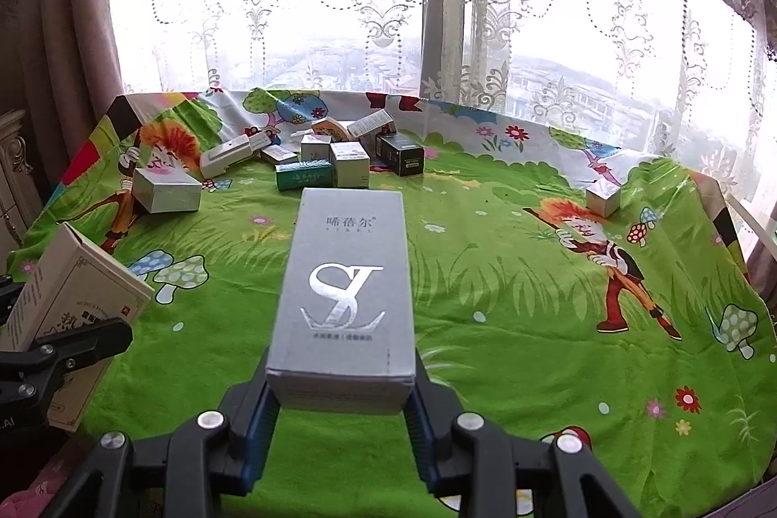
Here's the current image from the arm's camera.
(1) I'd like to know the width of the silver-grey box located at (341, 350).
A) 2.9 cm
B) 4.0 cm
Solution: B) 4.0 cm
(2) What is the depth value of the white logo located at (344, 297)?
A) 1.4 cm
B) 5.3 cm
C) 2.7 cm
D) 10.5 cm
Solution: D) 10.5 cm
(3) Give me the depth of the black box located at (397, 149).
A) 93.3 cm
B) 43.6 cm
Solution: B) 43.6 cm
